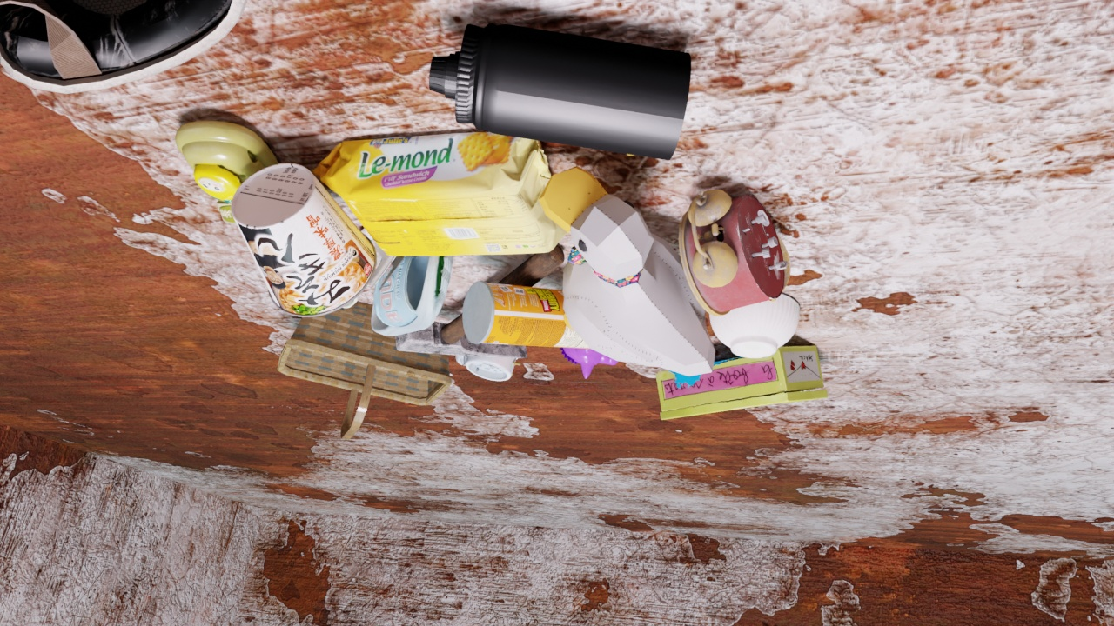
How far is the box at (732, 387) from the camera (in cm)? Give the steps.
Edges: (658, 392), (820, 370)
Real size parallel to the image plane: about 24.4 cm
Apparent size = sqrt((820 - 658)^2 + (392 - 370)^2) = 163 px
Focal length: about 800 px
Depth = focal length * real size / apparent size = 800 * 24.4 / 163 = 119.8 cm
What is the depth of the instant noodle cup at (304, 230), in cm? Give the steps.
Edges: (272, 165), (344, 307)
Real size parallel to the image plane: about 16.5 cm
Apparent size = sqrt((344 - 272)^2 + (307 - 165)^2) = 159 px
Depth = focal length * real size / apparent size = 800 * 16.5 / 159 = 83.0 cm
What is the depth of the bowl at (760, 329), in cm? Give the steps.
Edges: (713, 331), (799, 307)
Real size parallel to the image plane: about 11.9 cm
Apparent size = sqrt((799 - 713)^2 + (331 - 307)^2) = 89 px
Depth = focal length * real size / apparent size = 800 * 11.9 / 89 = 107.0 cm
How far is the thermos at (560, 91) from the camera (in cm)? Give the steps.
Edges: (429, 69), (685, 109)
Real size parallel to the image plane: about 20.9 cm
Apparent size = sqrt((685 - 429)^2 + (109 - 69)^2) = 259 px
Depth = focal length * real size / apparent size = 800 * 20.9 / 259 = 64.6 cm
